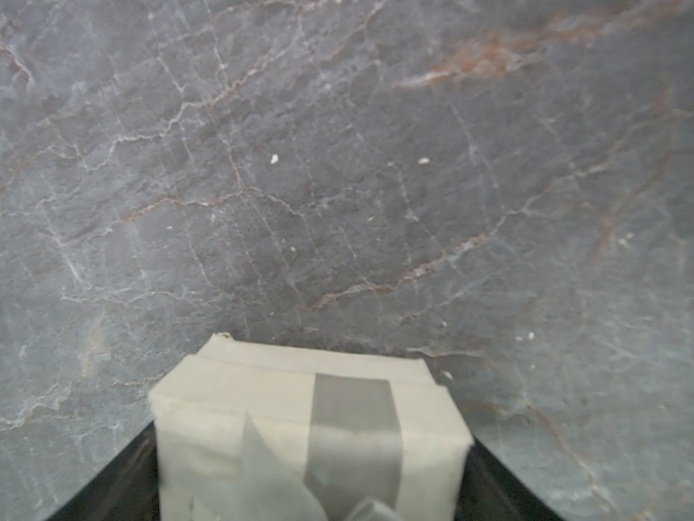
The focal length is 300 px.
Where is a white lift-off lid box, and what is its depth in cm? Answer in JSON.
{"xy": [395, 452], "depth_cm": 6.5}
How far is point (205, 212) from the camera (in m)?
0.104
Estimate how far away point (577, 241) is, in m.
0.090
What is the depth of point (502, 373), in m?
0.098
